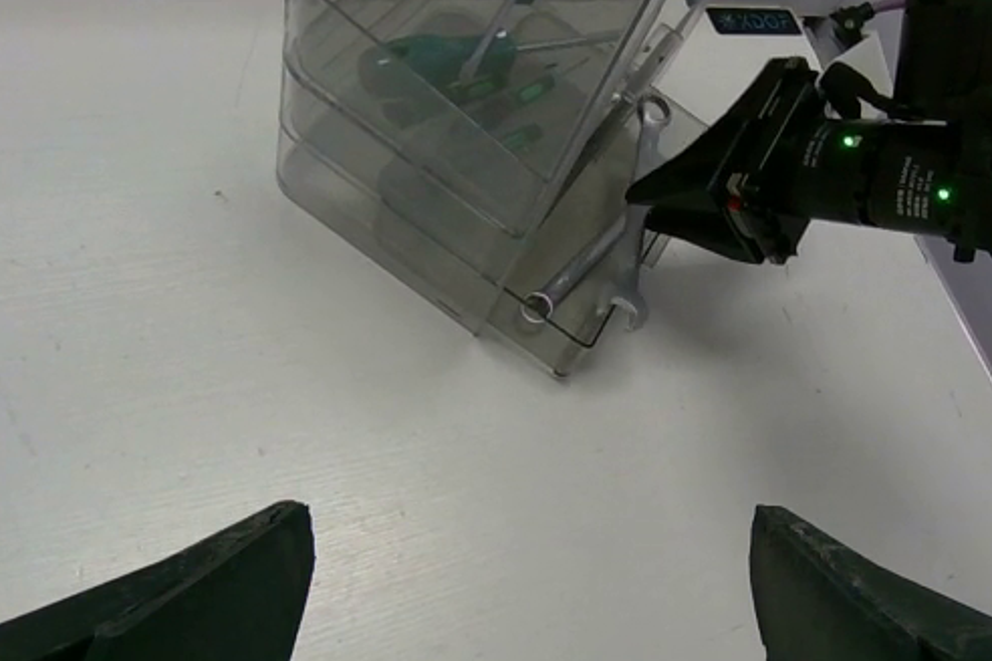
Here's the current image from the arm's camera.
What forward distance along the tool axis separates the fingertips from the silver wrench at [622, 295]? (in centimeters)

36.1 cm

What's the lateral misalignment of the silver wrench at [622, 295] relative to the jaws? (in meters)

right by 0.051 m

